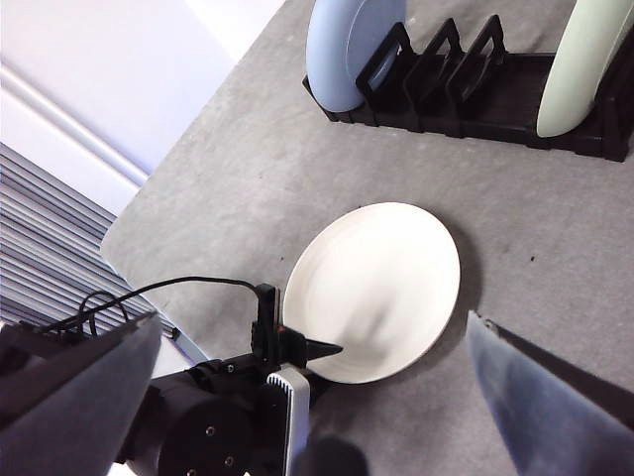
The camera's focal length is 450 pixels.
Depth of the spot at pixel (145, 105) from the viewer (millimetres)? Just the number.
1354
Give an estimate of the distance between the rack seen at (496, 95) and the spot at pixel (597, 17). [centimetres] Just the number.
22.3
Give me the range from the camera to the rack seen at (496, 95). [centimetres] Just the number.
51.2
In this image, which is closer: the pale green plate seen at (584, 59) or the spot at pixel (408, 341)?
pale green plate seen at (584, 59)
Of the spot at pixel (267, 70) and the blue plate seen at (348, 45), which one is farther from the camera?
spot at pixel (267, 70)
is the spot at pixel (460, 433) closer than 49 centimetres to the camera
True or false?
true
